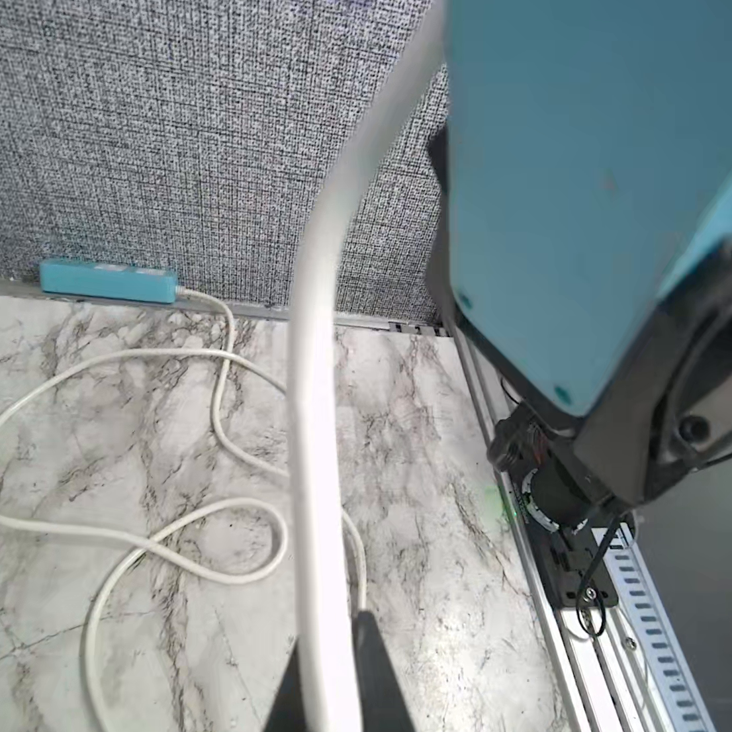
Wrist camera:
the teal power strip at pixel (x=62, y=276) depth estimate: 54.0 centimetres.
